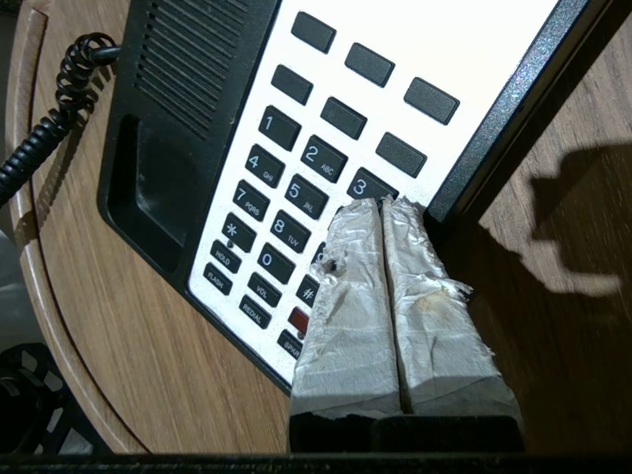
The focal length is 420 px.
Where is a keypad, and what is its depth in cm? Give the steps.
Pixel: (324, 158)
Edges: (305, 146), (341, 171)
Size in the image = √((341 − 305)² + (171 − 146)²) = 44 px
Real size ≈ 1.5 cm
Distance = focal length × real size / size in the image = 420 × 1.5 / 44 = 14.3 cm
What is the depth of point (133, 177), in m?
0.201
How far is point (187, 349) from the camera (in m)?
0.241
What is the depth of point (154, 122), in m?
0.172
